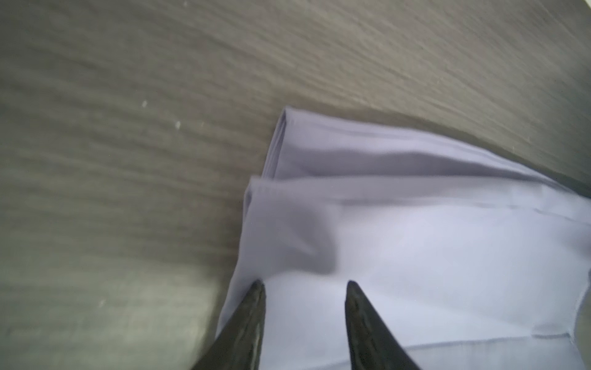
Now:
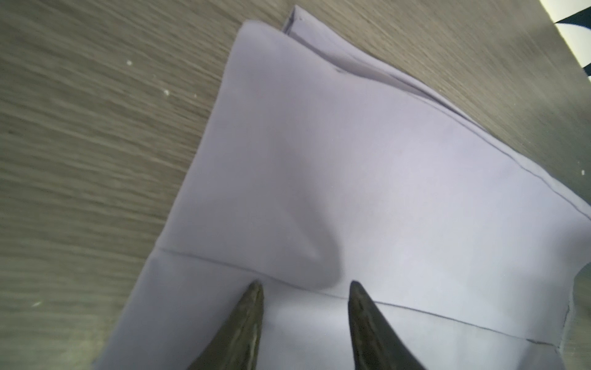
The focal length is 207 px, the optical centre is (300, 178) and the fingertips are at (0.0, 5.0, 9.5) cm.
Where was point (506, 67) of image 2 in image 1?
[513, 45]
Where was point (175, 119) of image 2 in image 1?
[188, 147]
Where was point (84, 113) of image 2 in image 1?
[115, 151]
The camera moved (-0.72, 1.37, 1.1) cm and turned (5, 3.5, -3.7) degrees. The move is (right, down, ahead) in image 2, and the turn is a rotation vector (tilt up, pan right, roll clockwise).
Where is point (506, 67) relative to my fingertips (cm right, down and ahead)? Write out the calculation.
Same point in image 1: (513, 45)
Lens distortion: small
With the camera's turn undone = (513, 45) rotated by (-5, -3.5, 3.7) degrees = (486, 88)
Shift in y = 88 - 67 = 21 px
Pixels from centre = 88 - 178 = -90 px
Depth = (focal length · move down - pixels from centre · move ahead) / shift = (207 · 1.37 - (-90) · 1.1) / 21 = (283.59 - (-99)) / 21 = 382.59 / 21 = 18.2 cm
Right of the camera ≈ 18.1 cm
Down from the camera ≈ -9.1 cm
From the fingertips = (right, down, depth) - fingertips = (18.1, -9.1, 18.2) - (0.0, 5.0, 9.5) = (18.1, -14.1, 8.7) cm
Would closing now pinch that exact spot? no
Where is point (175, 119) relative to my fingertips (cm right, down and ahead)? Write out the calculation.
Same point in image 1: (188, 147)
Lens distortion: small
With the camera's turn undone = (188, 147) rotated by (-5, -3.5, 3.7) degrees = (174, 157)
Shift in y = 157 - 119 = 38 px
Pixels from centre = 157 - 178 = -21 px
Depth = (focal length · move down - pixels from centre · move ahead) / shift = (207 · 1.37 - (-21) · 1.1) / 38 = (283.59 - (-23.1)) / 38 = 306.69 / 38 = 8.1 cm
Right of the camera = (x - centre x) · depth / focal length = (175 - 300) · 8.1 / 207 = -4.9 cm
Down from the camera = (y - centre y) · depth / focal length = (119 - 178) · 8.1 / 207 = -2.3 cm
From the fingertips = (right, down, depth) - fingertips = (-4.9, -2.3, 8.1) - (0.0, 5.0, 9.5) = (-4.9, -7.3, -1.4) cm
Would closing now pinch that exact spot? no
